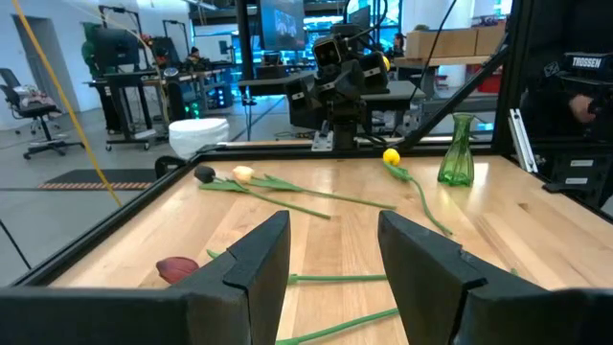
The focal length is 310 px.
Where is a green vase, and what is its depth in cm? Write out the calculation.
Location: (456, 172)
Endpoints: (455, 113), (455, 185)
Size in pixels = 185 - 113 = 72 px
True size ≈ 13.3 cm
Depth = focal length * true size / size in pixels = 310 * 13.3 / 72 = 57.3 cm
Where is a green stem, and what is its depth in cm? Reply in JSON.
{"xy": [250, 192], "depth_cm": 59.4}
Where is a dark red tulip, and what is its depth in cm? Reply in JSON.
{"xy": [175, 267], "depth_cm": 34.4}
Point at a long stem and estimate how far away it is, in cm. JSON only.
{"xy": [313, 192], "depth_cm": 58.5}
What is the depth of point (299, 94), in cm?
59.5
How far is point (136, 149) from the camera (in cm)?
441.1
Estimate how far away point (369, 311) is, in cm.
31.1
